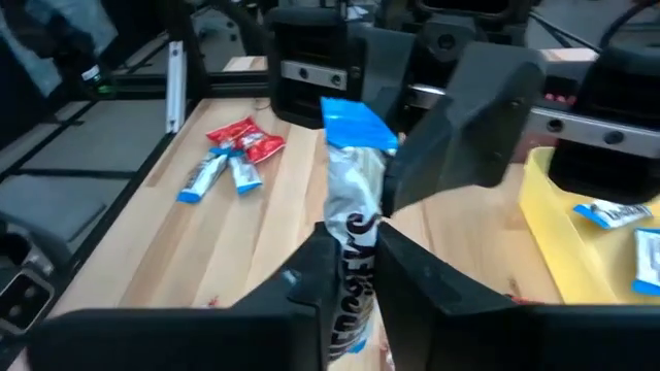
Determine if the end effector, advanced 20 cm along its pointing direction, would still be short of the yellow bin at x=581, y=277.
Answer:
nope
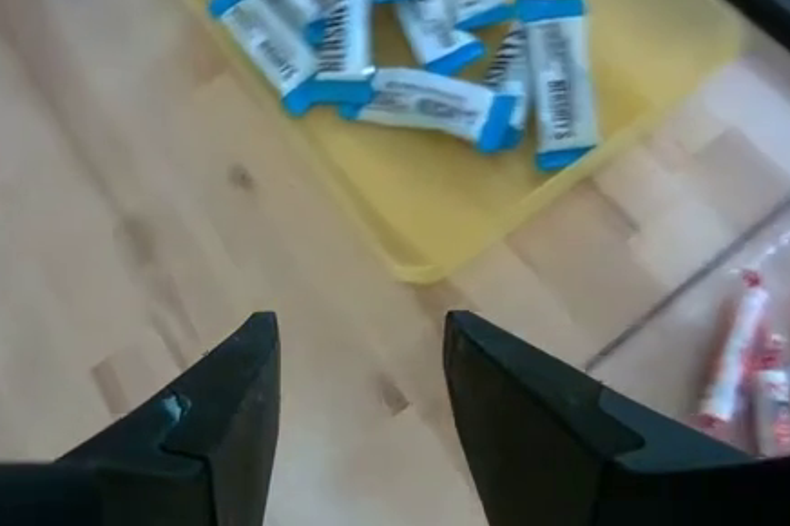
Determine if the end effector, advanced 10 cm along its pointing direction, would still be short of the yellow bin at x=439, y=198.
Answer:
yep
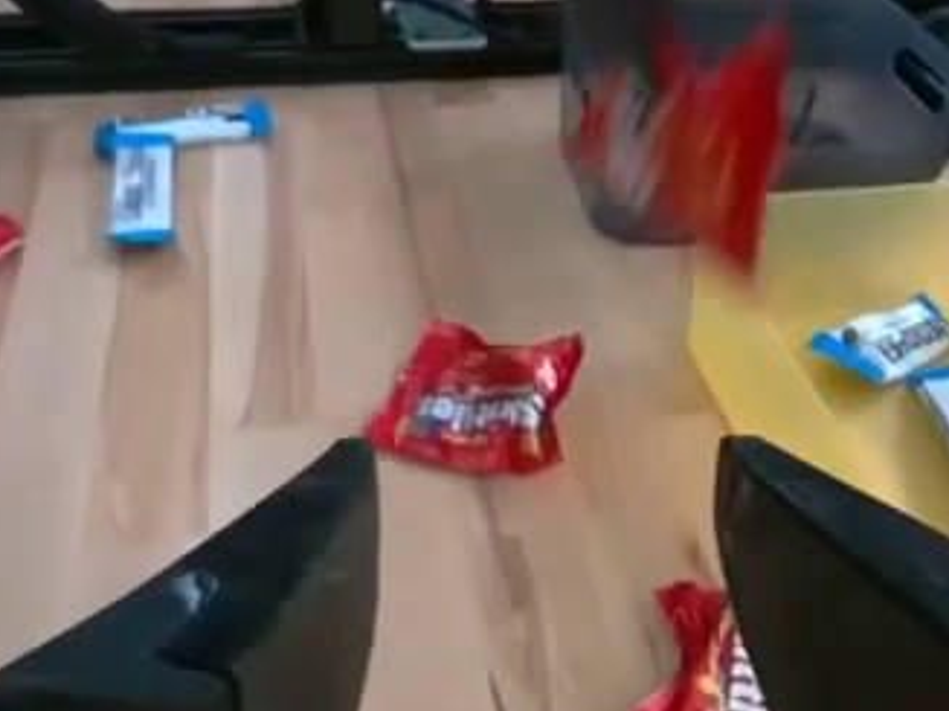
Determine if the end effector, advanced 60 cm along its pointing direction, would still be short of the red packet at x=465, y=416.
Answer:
nope
